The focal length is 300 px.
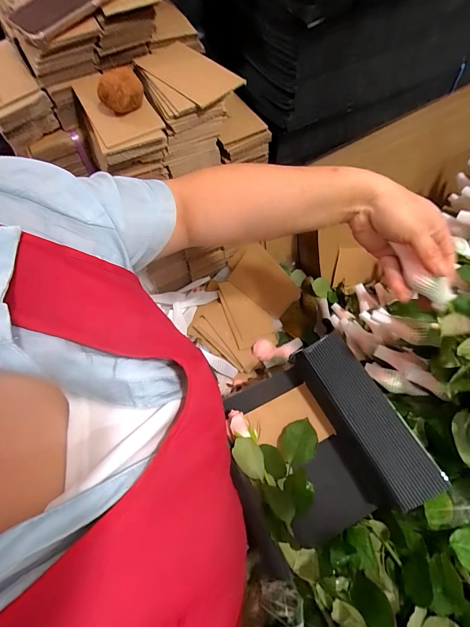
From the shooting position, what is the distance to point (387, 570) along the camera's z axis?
0.380 m

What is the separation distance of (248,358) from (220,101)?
42.2 cm

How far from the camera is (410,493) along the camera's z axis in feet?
1.126

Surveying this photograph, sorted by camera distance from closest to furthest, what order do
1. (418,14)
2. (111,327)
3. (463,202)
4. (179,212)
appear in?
(111,327)
(179,212)
(418,14)
(463,202)

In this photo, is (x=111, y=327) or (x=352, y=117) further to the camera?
(x=352, y=117)

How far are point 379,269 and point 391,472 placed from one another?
44.7 cm

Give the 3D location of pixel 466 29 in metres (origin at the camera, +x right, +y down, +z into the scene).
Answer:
(0.392, -0.479, 0.516)

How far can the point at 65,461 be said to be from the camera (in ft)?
0.570

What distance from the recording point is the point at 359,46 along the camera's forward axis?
1.464 ft

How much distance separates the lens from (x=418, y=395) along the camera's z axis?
16.42 inches

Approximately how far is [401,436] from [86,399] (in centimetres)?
35.6

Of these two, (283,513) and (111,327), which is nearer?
(111,327)

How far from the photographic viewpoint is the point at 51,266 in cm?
20.3

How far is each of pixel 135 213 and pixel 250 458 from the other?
1.017 feet

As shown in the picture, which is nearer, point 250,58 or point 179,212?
point 179,212

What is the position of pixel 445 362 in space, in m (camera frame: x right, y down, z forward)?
(0.226, 0.052, 0.326)

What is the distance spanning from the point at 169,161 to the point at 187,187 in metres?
0.127

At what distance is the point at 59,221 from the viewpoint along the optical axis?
0.721 ft

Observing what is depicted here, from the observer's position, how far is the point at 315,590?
1.097 ft

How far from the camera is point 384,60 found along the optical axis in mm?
487

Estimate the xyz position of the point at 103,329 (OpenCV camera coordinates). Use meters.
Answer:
(-0.095, 0.012, 0.219)

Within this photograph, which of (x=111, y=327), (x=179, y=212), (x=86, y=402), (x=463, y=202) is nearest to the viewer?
(x=86, y=402)

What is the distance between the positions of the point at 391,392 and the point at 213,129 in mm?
452
